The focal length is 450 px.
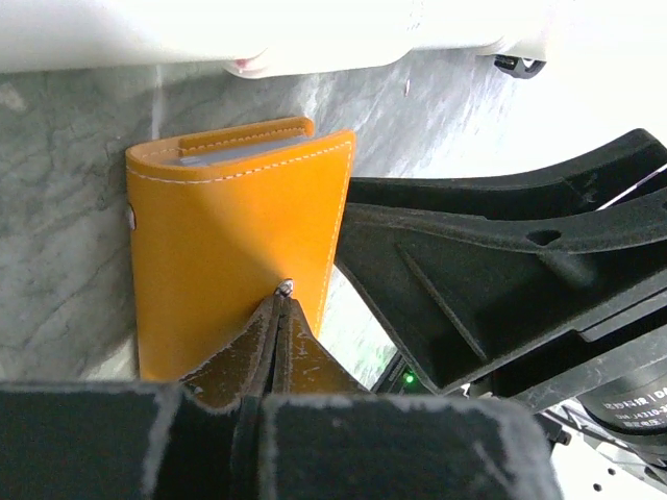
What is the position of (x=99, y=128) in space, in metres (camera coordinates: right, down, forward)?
(-0.052, -0.027, 0.097)

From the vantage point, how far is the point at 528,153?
0.549m

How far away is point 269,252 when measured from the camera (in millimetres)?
130

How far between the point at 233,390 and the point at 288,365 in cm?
1.5

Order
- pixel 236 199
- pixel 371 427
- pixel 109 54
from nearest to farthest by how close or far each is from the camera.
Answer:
pixel 371 427
pixel 109 54
pixel 236 199

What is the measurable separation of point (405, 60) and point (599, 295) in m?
0.139

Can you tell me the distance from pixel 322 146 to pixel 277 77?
1.29 inches

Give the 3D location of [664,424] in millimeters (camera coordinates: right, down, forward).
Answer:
(111, 59, 158)

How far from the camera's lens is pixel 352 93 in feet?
0.612

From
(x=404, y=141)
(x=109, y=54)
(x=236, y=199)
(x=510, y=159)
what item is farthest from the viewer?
(x=510, y=159)

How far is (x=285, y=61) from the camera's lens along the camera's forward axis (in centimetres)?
10.2

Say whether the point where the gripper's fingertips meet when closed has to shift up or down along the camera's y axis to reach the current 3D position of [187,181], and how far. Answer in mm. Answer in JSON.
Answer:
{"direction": "up", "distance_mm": 34}

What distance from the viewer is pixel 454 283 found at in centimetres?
15.9

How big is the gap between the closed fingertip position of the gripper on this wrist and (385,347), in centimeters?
27.0

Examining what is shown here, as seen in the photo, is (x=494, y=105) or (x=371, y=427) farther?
(x=494, y=105)

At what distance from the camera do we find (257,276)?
0.131m

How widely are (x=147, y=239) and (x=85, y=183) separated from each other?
19 mm

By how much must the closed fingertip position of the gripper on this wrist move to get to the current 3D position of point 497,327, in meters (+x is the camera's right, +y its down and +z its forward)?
(0.073, 0.008, 0.008)

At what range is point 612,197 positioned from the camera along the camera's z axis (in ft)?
0.550

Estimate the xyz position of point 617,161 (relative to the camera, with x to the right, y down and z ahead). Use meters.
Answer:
(0.099, -0.031, 0.164)

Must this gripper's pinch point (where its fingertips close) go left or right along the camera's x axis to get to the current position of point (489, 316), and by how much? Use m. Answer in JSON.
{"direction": "right", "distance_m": 0.070}

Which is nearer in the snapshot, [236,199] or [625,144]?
[236,199]

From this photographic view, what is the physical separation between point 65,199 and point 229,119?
0.175ft

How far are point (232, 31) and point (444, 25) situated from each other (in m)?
0.110

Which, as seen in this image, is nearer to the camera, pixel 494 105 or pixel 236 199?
pixel 236 199

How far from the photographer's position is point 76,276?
106 millimetres

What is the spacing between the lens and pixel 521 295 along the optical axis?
5.97 inches
